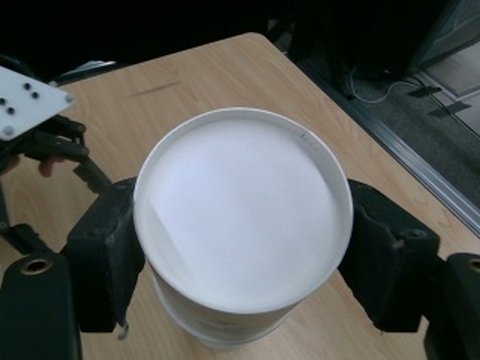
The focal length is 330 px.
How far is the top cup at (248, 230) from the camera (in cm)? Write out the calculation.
Physical span ≈ 5.2 cm
Edge pixels: (163, 139), (308, 295)
Span in pixels = √((308 - 163)² + (295 - 139)²) = 213 px
Depth = focal length × physical span / span in pixels = 330 × 5.2 / 213 = 8.1 cm
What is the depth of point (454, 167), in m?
1.283
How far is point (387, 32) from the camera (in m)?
1.428
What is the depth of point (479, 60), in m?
1.668
